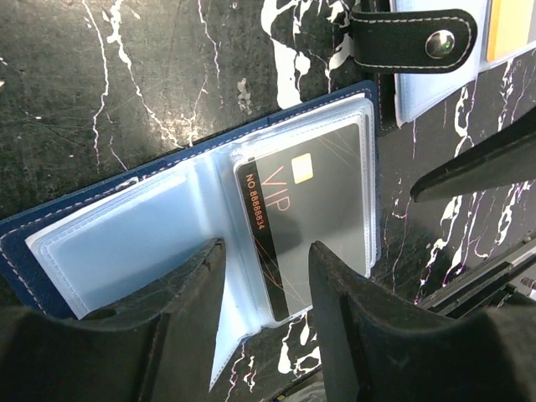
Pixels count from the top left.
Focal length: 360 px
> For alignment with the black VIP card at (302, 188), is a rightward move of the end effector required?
Yes
